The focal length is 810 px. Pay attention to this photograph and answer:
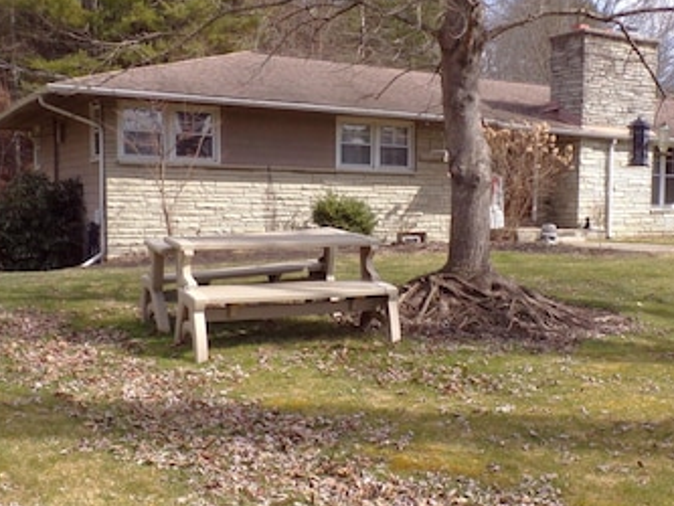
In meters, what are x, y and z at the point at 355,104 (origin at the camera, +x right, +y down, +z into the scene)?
(0.38, -2.85, 15.78)

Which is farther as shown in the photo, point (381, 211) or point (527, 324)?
point (381, 211)

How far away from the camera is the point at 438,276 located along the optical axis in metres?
7.31

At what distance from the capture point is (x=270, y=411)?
185 inches

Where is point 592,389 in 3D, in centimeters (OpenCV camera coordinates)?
(164, 88, 502)

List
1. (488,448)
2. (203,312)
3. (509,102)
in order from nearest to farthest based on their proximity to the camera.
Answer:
(488,448) → (203,312) → (509,102)

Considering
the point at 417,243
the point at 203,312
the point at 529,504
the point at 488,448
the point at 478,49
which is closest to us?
the point at 529,504

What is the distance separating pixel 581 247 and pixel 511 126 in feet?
11.2

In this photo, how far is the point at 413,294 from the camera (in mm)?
7166

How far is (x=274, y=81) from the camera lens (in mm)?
16338

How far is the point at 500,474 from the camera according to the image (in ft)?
12.2

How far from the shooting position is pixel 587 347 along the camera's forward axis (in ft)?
20.1

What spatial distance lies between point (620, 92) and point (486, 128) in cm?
486

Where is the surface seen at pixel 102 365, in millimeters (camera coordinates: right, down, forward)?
(-1539, 754, 5690)

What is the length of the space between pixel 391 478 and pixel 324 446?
0.54 meters

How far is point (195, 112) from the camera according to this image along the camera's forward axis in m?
15.5

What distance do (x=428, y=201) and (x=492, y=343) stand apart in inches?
437

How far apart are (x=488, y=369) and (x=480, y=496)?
2.12 m

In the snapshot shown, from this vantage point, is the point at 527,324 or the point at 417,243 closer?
the point at 527,324

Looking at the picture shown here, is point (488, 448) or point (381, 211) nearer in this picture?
point (488, 448)

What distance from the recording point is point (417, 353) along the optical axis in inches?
236

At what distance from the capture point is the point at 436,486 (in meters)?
3.61

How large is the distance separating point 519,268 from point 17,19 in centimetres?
2240
